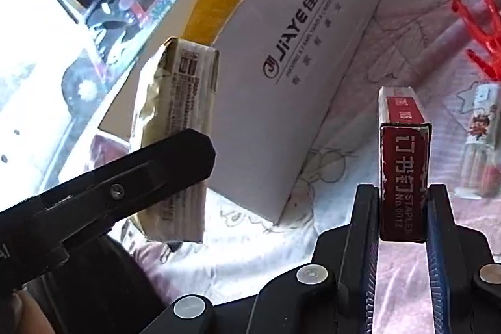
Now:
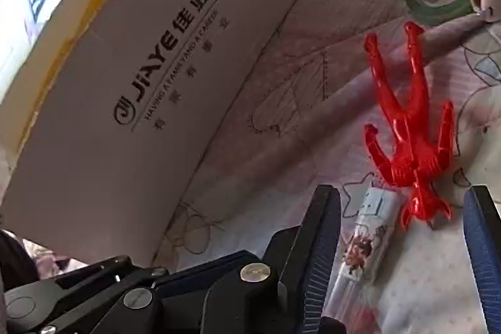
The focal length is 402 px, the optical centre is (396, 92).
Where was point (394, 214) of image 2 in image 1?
[500, 97]
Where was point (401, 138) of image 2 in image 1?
[494, 51]
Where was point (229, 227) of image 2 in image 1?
[363, 152]
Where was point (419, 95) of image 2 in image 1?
[500, 24]
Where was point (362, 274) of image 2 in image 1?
[486, 138]
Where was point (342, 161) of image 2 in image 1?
[451, 81]
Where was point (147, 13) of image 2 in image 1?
out of view
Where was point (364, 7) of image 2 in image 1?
out of view
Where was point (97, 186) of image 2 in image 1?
[248, 128]
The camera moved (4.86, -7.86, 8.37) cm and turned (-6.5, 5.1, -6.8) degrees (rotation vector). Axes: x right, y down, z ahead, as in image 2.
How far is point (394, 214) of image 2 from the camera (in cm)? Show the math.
In image 1: (500, 97)
Lens distortion: small
With the camera's turn undone = (500, 97) rotated by (6.5, -5.1, 6.8) degrees = (464, 62)
Disparity in y = 62 − 214 = -152 px
Pixels from centre = 62 − 92 = -30 px
Depth = (focal length × move down − pixels from centre × move ahead) ÷ disparity = (402 × (-7.86) − (-30) × 8.37) ÷ (-152) = (-3159.72 − (-251.1)) ÷ (-152) = -2908.62 ÷ (-152) = 19.1 cm
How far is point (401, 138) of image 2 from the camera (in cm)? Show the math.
In image 1: (494, 51)
Lens distortion: small
With the camera's turn undone = (494, 51) rotated by (6.5, -5.1, 6.8) degrees = (465, 15)
Disparity in y = 15 − 138 = -123 px
Pixels from centre = 15 − 92 = -77 px
Depth = (focal length × move down − pixels from centre × move ahead) ÷ disparity = (402 × (-7.86) − (-77) × 8.37) ÷ (-123) = (-3159.72 − (-644.49)) ÷ (-123) = -2515.23 ÷ (-123) = 20.4 cm
